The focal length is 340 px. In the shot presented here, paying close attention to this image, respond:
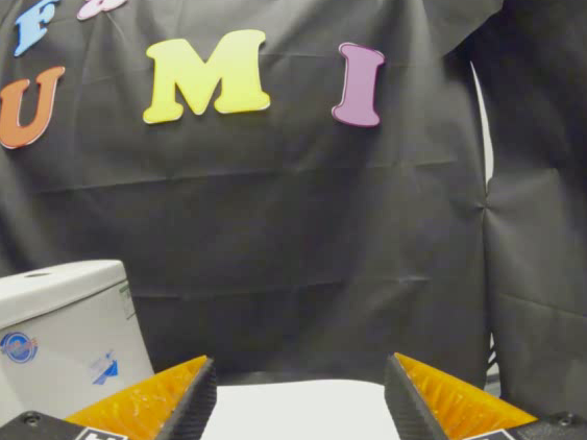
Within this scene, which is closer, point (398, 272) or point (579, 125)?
point (579, 125)

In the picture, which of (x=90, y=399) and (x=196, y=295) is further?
(x=196, y=295)

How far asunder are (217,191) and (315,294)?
486mm

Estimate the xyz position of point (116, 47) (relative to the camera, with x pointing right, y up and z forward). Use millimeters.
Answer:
(-630, 699, 902)

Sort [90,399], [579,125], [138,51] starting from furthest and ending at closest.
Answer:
[138,51] > [579,125] > [90,399]

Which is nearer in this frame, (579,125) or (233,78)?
(579,125)

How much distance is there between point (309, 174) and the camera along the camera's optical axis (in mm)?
1007

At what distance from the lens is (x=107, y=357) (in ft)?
1.512

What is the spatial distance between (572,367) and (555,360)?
0.065 m

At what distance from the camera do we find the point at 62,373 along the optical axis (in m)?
0.332

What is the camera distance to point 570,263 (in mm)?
554

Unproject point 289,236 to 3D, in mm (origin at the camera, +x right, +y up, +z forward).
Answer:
(-13, -57, 1033)

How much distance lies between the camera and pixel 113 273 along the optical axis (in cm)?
55.3

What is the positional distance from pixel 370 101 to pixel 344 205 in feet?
1.248

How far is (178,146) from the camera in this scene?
972 mm

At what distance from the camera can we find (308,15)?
0.895 meters

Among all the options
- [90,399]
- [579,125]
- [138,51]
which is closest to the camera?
[90,399]

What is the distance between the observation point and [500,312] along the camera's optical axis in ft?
2.602

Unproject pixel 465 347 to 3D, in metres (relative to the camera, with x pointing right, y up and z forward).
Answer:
(0.555, -0.473, 0.910)

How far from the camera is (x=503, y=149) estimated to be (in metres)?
0.776

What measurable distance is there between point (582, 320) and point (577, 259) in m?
0.163

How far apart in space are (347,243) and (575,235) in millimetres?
674

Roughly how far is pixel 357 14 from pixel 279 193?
75.4 centimetres
